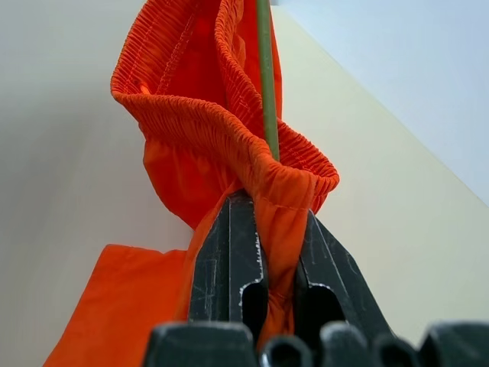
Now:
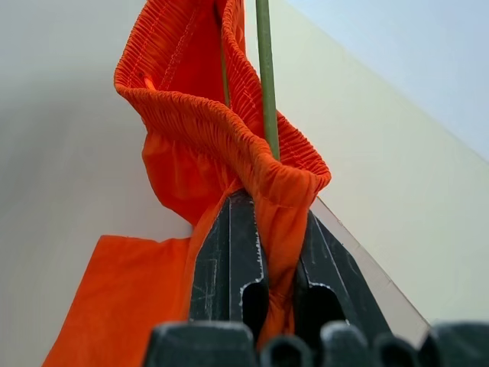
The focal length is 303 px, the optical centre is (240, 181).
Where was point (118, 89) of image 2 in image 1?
moved
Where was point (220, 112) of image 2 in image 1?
on the gripper
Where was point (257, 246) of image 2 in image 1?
on the gripper
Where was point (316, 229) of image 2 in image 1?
on the gripper
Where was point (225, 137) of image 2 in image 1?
on the gripper
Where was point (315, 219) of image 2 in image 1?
on the gripper
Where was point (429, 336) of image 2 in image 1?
on the gripper
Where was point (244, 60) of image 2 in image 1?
moved
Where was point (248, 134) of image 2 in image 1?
on the gripper
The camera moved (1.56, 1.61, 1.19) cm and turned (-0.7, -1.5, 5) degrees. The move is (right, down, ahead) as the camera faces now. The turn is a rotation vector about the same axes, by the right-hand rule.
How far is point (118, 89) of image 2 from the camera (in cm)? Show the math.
Match in image 1: it moved, so can't triangulate
Estimated depth ≈ 14.3 cm
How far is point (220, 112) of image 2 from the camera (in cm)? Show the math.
Match in image 1: it moves with the camera, so can't triangulate
Estimated depth ≈ 8.6 cm
